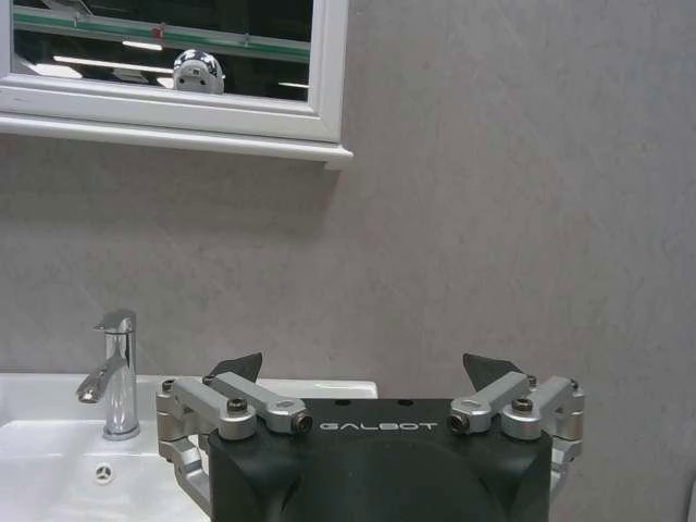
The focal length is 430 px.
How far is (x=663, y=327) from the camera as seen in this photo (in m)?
0.822

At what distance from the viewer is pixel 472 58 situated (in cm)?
72.6

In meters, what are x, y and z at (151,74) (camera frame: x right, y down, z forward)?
(-0.267, -0.267, 0.591)

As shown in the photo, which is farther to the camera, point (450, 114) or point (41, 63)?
point (450, 114)

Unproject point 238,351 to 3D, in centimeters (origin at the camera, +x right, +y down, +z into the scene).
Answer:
(-17.6, 14.9, 72.4)

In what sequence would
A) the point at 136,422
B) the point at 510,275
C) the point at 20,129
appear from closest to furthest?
1. the point at 20,129
2. the point at 136,422
3. the point at 510,275

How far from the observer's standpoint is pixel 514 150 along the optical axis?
752 millimetres

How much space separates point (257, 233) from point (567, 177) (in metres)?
0.565

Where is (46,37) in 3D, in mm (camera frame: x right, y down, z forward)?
(-395, -304, 563)

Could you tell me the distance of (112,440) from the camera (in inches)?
24.59

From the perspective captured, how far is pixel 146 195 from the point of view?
67.9 centimetres

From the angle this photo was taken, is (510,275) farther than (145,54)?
Yes

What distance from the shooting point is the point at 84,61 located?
57.6 centimetres

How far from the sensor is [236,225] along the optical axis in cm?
70.3

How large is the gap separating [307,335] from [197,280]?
207mm

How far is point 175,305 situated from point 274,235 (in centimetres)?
20.0

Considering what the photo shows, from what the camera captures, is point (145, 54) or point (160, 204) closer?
point (145, 54)

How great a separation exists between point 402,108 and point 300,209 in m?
0.245

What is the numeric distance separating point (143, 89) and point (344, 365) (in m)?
0.527

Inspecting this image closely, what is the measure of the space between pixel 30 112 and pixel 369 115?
482 mm

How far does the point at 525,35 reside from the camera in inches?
28.89

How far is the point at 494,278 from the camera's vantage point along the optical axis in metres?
0.771

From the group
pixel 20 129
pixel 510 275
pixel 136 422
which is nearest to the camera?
pixel 20 129
